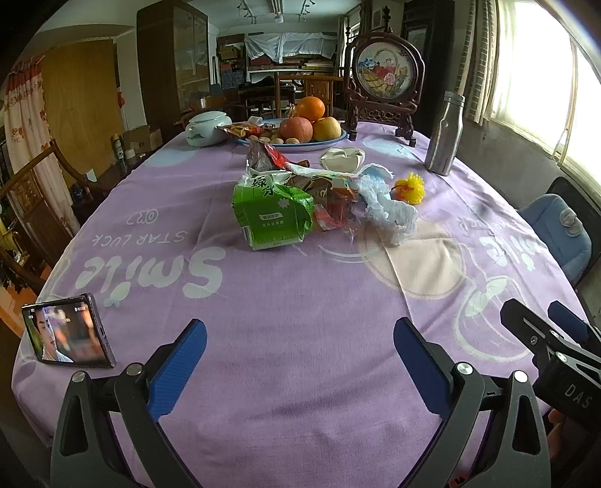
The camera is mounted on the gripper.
Which of pixel x=343, y=300 and pixel x=196, y=250 is the camera farther from?
1. pixel x=196, y=250
2. pixel x=343, y=300
1. pixel x=196, y=250
Say how much deeper pixel x=119, y=312 sits than pixel x=238, y=406.
1. 1.5 centimetres
2. 2.6 centimetres
3. 0.8 centimetres
4. 4.8 centimetres
4. 4.8 centimetres
what depth is pixel x=402, y=198 at
1. 19.0 centimetres
2. 10.5 centimetres
3. 34.4 centimetres
3. 34.4 centimetres
Distance of pixel x=240, y=81 from the lens?
1. 533.1 centimetres
2. 367.0 centimetres
3. 774.3 centimetres
2. 367.0 centimetres
